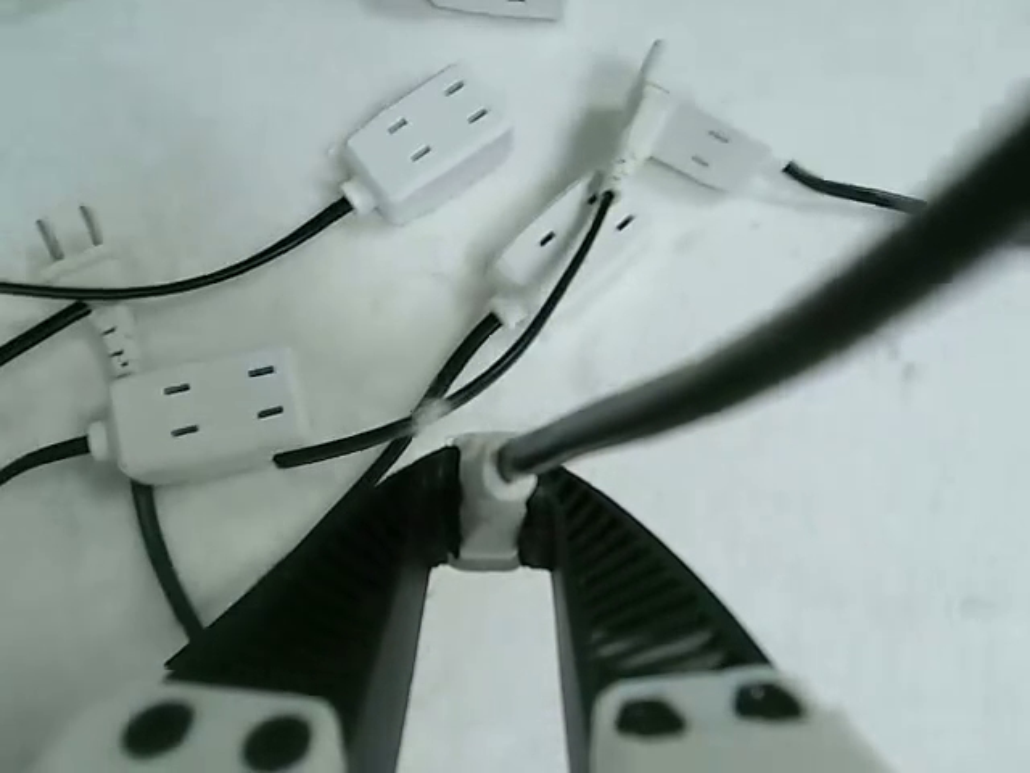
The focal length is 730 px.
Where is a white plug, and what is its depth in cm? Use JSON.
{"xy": [430, 145], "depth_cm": 22.9}
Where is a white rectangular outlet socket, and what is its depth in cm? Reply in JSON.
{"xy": [527, 269], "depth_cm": 22.0}
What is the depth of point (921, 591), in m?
0.219
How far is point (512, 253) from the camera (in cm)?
22.1
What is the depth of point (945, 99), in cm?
27.4
